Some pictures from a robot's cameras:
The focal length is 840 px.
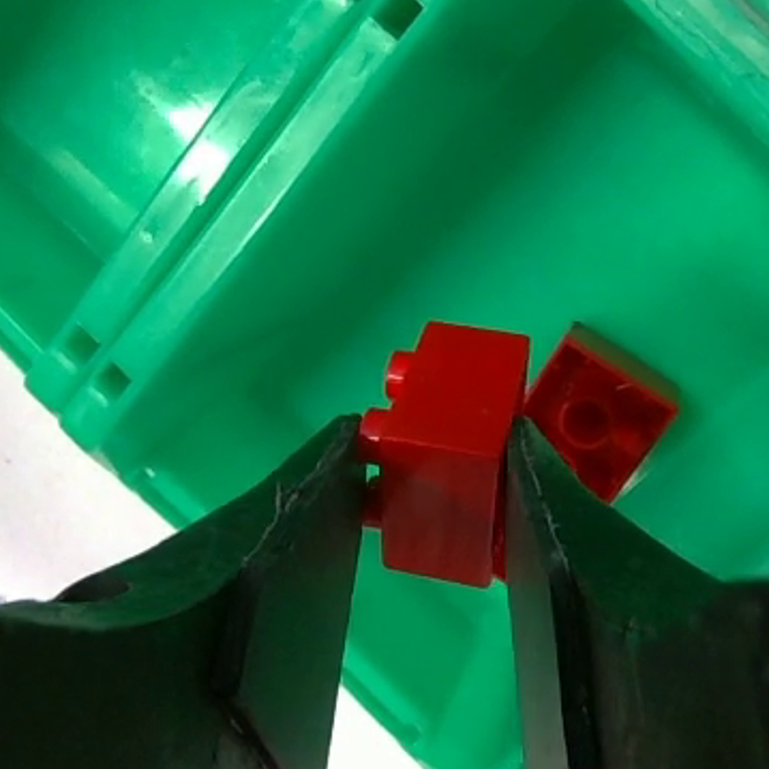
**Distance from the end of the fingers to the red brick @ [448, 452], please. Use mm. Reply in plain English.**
Distance from the claw tips to the red brick @ [448, 452] is estimated at 20 millimeters.

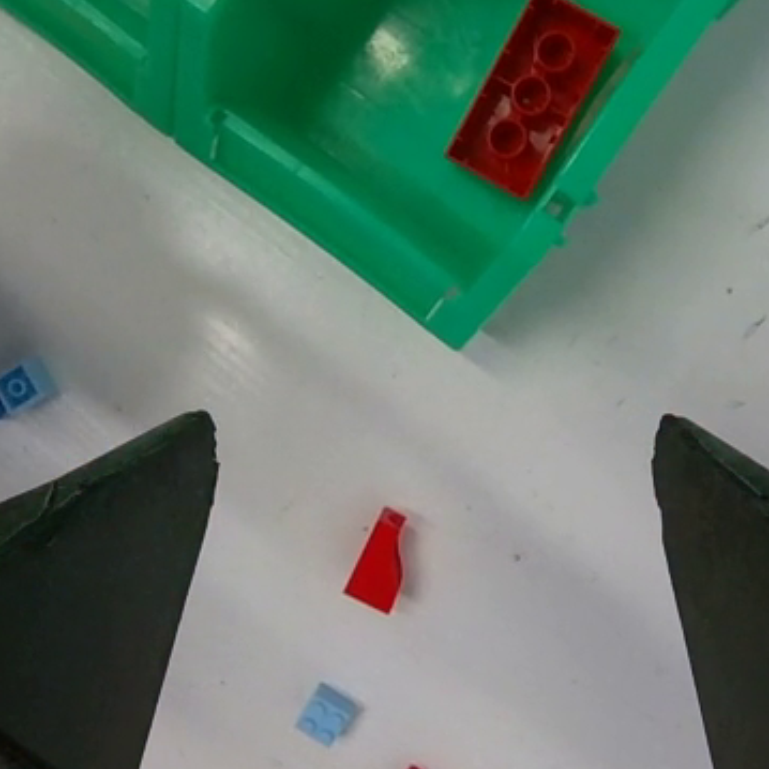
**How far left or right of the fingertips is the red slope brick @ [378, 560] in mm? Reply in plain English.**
The horizontal offset in the image from the tool tip to the red slope brick @ [378, 560] is 25 millimeters to the left.

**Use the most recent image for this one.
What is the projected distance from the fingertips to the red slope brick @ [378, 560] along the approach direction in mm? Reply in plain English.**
Along where the gripper points, the separation between its tips and the red slope brick @ [378, 560] is 51 millimeters.

